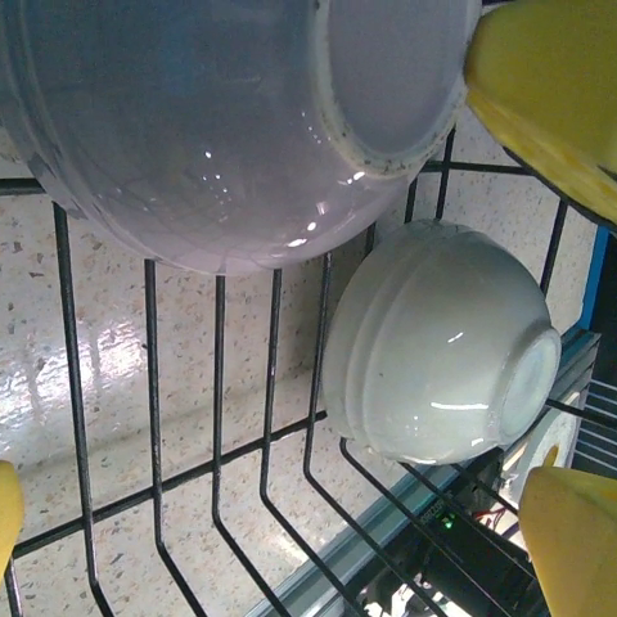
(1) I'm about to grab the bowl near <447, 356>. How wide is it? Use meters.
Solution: Around 0.097 meters.
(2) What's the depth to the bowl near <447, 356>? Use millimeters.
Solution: Around 189 millimeters.
